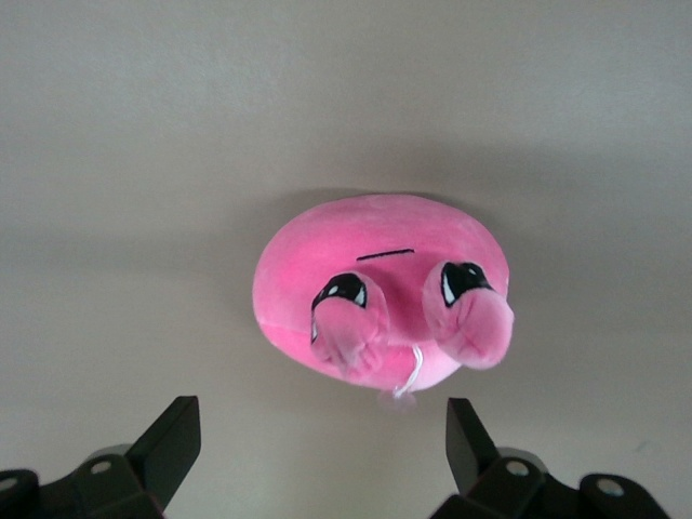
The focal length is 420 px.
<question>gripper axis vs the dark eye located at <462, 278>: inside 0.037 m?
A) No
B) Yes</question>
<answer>A)</answer>
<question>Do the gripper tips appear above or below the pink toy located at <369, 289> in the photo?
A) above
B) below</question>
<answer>B)</answer>
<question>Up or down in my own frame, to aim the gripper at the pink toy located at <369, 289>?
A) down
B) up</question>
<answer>B)</answer>
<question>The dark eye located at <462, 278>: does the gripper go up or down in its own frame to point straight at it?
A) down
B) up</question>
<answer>B)</answer>
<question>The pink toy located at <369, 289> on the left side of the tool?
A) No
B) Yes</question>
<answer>A)</answer>
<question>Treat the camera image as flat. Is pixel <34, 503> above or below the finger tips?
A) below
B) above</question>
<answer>A)</answer>
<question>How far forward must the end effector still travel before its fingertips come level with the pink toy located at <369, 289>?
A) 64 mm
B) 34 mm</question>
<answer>A)</answer>
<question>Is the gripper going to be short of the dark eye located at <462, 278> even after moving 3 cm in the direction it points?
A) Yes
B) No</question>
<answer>A)</answer>
